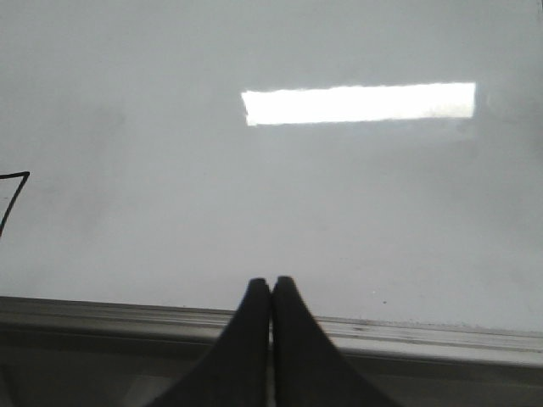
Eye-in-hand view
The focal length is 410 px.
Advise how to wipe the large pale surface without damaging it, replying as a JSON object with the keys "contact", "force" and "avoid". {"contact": "a soft, clean cloth or pad held flat against the surface", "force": "light and even", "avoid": "scraping it with the hard gripper tips"}
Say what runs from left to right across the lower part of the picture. It is a grey, metallic-looking edge rail.
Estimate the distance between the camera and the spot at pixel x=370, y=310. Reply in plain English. 25.6 centimeters.
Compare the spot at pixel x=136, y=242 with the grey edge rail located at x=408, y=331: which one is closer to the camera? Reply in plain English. The closer one is the grey edge rail located at x=408, y=331.
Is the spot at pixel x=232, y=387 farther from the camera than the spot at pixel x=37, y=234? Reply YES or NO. NO.
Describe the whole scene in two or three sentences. A smooth, pale surface like a board fills most of the view, with a bright white rectangle of light near the top and a grey rail along its lower edge. A dark, pointed gripper shape rises from the bottom center, and a thin black bent object enters from the left edge. The area below the rail is dark and shadowy.
